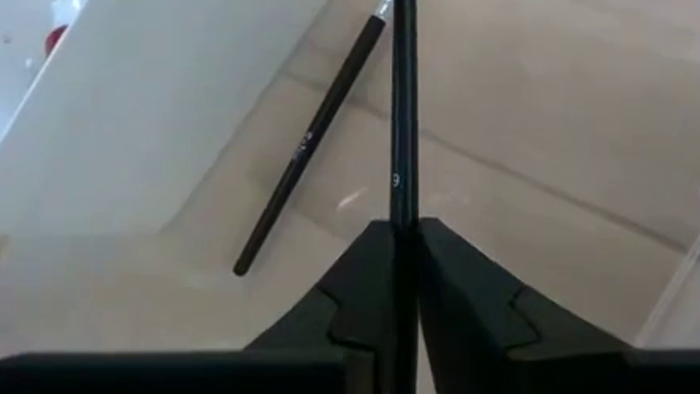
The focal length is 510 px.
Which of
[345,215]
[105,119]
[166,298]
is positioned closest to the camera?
[105,119]

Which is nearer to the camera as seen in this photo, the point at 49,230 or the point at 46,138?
the point at 46,138

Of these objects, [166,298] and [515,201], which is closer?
[515,201]

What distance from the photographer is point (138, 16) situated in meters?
0.15

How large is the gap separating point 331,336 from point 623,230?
0.11m

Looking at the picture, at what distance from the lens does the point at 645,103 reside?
0.468 ft

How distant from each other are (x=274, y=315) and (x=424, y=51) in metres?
0.11

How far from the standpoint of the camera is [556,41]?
0.513 ft

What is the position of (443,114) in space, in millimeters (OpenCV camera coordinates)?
(31, -28, 171)

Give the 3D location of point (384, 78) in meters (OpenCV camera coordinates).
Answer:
(0.013, -0.043, 0.183)

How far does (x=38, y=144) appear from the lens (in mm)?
155

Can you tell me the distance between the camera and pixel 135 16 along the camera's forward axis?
0.484 ft

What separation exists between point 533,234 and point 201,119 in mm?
125

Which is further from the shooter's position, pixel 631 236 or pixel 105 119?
pixel 105 119

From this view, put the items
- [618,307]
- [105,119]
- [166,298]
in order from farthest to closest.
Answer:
[166,298] > [105,119] > [618,307]

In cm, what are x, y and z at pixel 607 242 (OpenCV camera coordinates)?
(7.3, 1.3, 14.3)

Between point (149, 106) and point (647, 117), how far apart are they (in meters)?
0.15

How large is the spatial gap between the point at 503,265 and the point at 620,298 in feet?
0.11

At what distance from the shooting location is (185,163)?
205mm

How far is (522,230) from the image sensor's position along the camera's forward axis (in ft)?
0.51

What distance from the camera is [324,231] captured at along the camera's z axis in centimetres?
18.7

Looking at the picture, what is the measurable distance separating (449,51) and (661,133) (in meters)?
0.07

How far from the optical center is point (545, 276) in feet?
0.49
